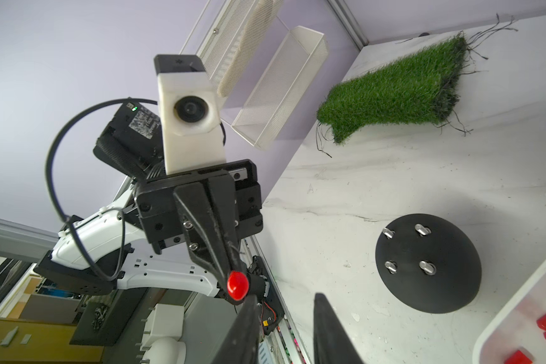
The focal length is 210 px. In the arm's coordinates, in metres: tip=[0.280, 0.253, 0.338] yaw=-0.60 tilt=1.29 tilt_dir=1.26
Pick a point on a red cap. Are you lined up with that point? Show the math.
Red cap: pixel (236, 280)
Spot straight below the gripper: (463, 357)
Error right in the image ≈ -0.030 m
Error up in the image ≈ 0.015 m
Image right, in the arm's axes = (cos(yaw), sin(yaw)) = (cos(-0.60), sin(-0.60)) = (0.825, -0.565)
Image up, in the arm's axes = (-sin(yaw), cos(yaw)) = (0.565, 0.825)
Move = error right × image right + error up × image up = -0.030 × (0.825, -0.565) + 0.015 × (0.565, 0.825) = (-0.016, 0.029) m
Target = tip + move = (0.280, 0.253) + (-0.016, 0.029) = (0.264, 0.282) m
Length of the move = √((-0.016)² + 0.029²) = 0.033 m
Lined up (within 0.02 m)? 0.033 ≥ 0.02, so no
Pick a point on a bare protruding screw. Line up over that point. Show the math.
Bare protruding screw: pixel (390, 265)
Spot straight below the gripper: (463, 357)
Error right in the image ≈ -0.015 m
Error up in the image ≈ 0.081 m
Image right, in the arm's axes = (cos(yaw), sin(yaw)) = (cos(-0.60), sin(-0.60)) = (0.825, -0.565)
Image up, in the arm's axes = (-sin(yaw), cos(yaw)) = (0.565, 0.825)
Move = error right × image right + error up × image up = -0.015 × (0.825, -0.565) + 0.081 × (0.565, 0.825) = (0.033, 0.075) m
Target = tip + move = (0.280, 0.253) + (0.033, 0.075) = (0.313, 0.328) m
Length of the move = √(0.033² + 0.075²) = 0.082 m
Lined up before the move (within 0.02 m)? 0.082 ≥ 0.02, so no
